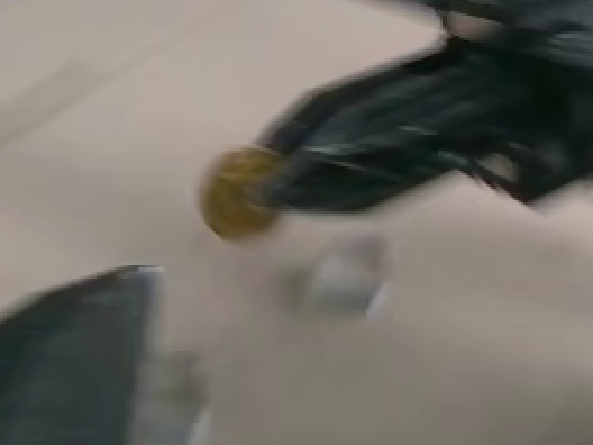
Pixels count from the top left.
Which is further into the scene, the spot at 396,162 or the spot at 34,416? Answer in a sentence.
That's the spot at 396,162.
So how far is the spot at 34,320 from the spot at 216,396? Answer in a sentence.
That's roughly 25.1 cm.
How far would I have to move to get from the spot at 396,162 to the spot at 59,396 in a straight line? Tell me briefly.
About 17.0 cm.
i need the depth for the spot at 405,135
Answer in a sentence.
I'd say 23.4 cm.
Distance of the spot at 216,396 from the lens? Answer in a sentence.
The camera is 32.6 cm from the spot at 216,396.
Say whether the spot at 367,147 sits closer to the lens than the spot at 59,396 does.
no
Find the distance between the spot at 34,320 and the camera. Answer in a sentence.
I'd estimate 8.1 cm.
